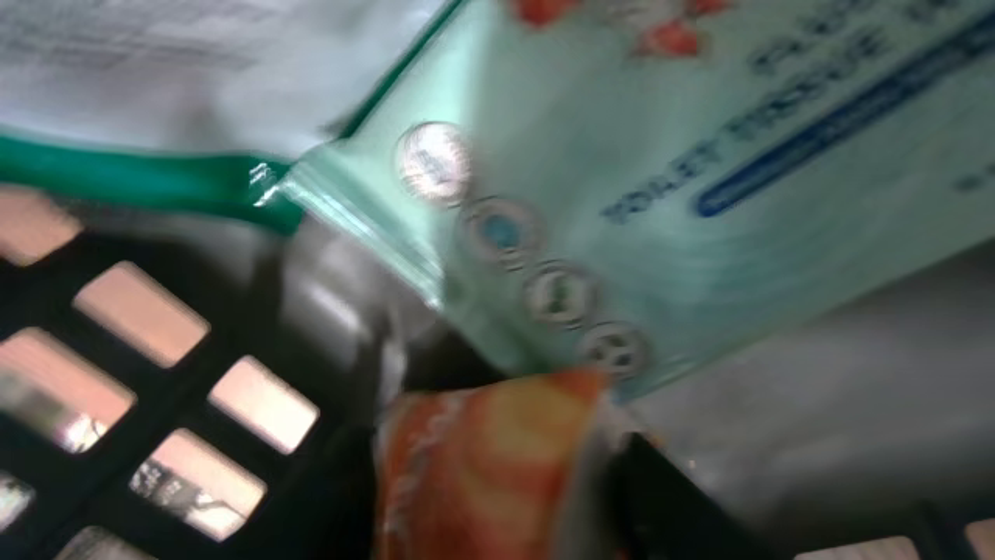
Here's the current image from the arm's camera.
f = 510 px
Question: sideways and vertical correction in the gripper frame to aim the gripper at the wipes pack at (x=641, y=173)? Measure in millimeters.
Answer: right: 23 millimeters, up: 53 millimeters

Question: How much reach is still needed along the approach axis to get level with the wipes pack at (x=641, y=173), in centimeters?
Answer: 0.7 centimeters

